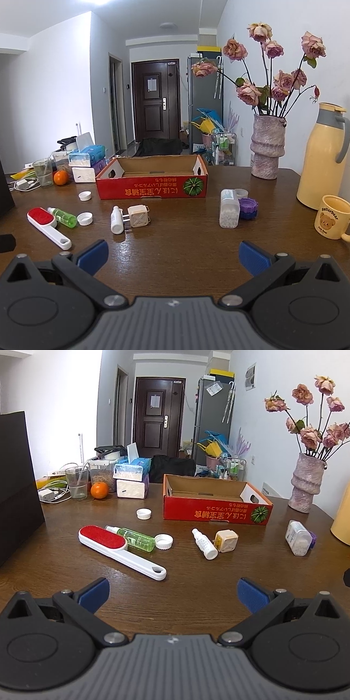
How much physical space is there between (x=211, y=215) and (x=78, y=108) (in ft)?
9.678

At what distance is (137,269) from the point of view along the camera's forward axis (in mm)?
327

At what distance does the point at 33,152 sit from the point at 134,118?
263.4cm

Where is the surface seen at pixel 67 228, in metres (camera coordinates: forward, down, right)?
(0.442, 0.131, -0.273)

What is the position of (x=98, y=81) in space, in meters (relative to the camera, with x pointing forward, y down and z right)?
(2.894, -1.563, -1.244)

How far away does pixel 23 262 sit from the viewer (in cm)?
6.3

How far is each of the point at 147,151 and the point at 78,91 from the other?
1672 millimetres

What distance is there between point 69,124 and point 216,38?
303.1 cm

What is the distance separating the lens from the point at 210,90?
118.33 inches

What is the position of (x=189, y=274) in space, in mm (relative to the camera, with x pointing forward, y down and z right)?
(316, 171, 26)

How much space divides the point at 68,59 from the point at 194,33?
2.780 m

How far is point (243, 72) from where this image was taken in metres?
1.801

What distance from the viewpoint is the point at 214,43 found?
3200 millimetres

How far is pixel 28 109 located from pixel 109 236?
3.605 m

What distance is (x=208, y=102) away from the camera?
3084 mm

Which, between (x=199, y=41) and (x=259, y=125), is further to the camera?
(x=199, y=41)

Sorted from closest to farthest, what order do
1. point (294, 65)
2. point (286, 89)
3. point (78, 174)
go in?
point (286, 89)
point (78, 174)
point (294, 65)

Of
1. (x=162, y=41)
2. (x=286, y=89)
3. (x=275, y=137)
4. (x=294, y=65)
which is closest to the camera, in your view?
(x=286, y=89)

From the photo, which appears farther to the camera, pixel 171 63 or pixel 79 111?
pixel 171 63

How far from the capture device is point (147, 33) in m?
3.664

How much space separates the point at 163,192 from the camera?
1.901 feet

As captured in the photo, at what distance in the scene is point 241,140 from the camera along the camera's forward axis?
205.0 cm

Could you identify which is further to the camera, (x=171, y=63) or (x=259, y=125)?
(x=171, y=63)
